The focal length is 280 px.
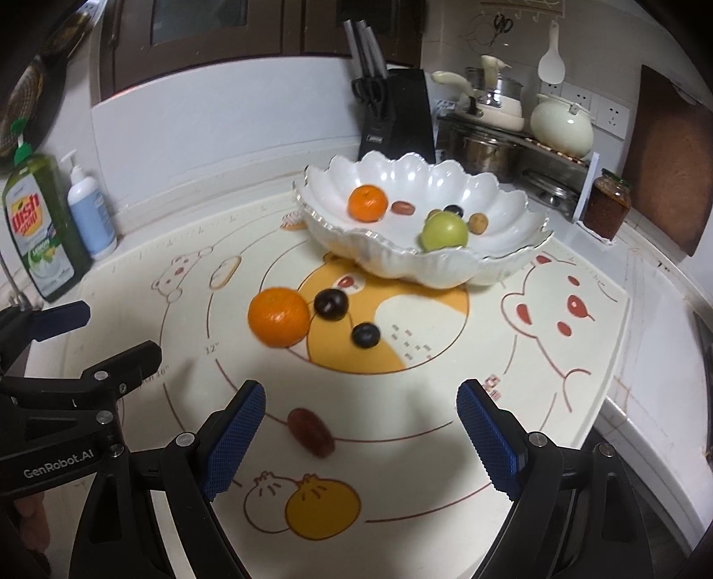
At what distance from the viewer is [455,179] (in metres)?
0.36

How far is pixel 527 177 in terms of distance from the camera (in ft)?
1.59

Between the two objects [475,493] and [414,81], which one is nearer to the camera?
[475,493]

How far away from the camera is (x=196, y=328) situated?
20.7 centimetres

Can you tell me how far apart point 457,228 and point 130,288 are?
370 millimetres

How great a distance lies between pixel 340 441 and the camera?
0.15 metres

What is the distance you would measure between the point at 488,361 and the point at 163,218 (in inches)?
20.17

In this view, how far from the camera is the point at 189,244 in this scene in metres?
0.30

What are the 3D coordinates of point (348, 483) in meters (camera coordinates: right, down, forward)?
(-0.007, 0.099, 0.132)

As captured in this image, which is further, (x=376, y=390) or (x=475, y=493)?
(x=376, y=390)

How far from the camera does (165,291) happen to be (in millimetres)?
239

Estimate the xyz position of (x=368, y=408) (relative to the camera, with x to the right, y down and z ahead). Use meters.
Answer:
(0.005, 0.065, 0.168)

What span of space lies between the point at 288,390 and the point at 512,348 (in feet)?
0.59

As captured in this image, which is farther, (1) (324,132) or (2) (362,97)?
(1) (324,132)

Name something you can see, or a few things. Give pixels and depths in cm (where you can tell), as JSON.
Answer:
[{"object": "jar", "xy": [607, 208]}, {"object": "white pump bottle", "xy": [89, 214]}, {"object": "green dish soap bottle", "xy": [43, 227]}, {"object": "green fruit", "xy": [444, 232], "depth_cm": 25.2}, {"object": "red date", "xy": [311, 431], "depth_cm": 13.9}, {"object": "white scalloped bowl", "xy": [504, 209], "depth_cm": 31.4}]

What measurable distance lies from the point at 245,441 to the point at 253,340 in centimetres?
12.4

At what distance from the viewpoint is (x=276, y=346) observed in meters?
0.19

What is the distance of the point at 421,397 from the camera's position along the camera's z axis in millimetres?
174
